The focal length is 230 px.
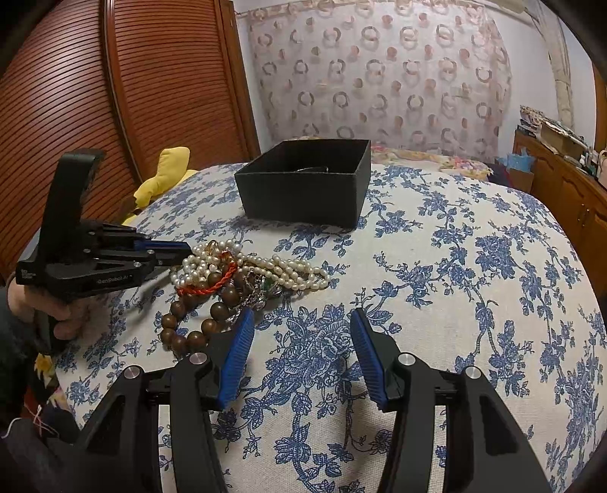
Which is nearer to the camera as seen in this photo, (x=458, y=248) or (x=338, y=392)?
(x=338, y=392)

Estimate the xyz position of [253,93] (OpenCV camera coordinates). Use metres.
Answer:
(-0.477, -1.586, 1.843)

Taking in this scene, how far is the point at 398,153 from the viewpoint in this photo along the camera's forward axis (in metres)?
1.169

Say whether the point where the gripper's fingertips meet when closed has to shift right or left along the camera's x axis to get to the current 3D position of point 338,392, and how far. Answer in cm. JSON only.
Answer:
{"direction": "right", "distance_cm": 1.9}

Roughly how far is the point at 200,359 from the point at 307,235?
17.1 cm

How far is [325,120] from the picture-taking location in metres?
1.881

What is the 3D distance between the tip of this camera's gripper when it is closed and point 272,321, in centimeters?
3.9

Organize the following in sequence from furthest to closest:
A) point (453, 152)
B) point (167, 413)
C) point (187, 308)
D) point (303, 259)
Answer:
1. point (453, 152)
2. point (303, 259)
3. point (187, 308)
4. point (167, 413)

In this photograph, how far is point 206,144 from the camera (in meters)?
1.023

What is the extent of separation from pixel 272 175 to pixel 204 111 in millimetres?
1081

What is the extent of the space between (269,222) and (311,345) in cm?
15.3

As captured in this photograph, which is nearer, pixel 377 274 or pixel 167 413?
pixel 167 413

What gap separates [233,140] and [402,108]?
140.2 cm

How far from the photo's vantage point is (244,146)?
1.304m

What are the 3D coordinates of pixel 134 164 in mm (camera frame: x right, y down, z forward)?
(-653, -355, 689)

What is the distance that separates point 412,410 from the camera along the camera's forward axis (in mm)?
51

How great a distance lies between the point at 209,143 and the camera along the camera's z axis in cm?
103.6

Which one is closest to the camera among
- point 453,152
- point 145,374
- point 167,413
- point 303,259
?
point 145,374

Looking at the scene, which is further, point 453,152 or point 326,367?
point 453,152

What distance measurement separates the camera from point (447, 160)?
41.37 inches

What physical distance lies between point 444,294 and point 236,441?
0.560 feet

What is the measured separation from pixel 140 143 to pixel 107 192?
0.235 metres

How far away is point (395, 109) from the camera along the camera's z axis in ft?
5.184

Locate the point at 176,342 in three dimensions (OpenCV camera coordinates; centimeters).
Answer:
(-8.8, 6.1, 13.9)

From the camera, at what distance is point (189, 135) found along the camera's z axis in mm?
906

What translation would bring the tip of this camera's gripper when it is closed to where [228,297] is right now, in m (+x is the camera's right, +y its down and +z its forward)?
(-0.052, -0.008, 0.025)

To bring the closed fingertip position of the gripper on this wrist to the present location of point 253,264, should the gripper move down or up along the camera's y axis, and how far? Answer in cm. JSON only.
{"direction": "up", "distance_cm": 3.0}
